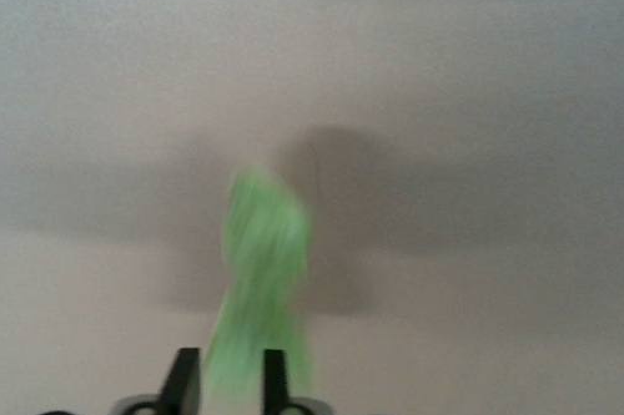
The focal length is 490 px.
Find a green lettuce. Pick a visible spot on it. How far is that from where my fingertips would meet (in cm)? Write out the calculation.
Where the fingertips would meet: at (230, 392), depth: about 16.4 cm
Green lettuce: at (263, 267), depth: about 20.0 cm
Forward = object depth - fingertip depth = 20.0 - 16.4 = 3.6 cm
Right of the fingertips: about 1.2 cm
Down from the fingertips: about -3.8 cm
Distance = sqrt(forward^2 + right^2 + down^2) = sqrt(3.6^2 + 1.2^2 + (-3.8)^2) = 5.4 cm
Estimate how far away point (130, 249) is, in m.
0.265
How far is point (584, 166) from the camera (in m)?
0.217
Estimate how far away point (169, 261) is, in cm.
26.6
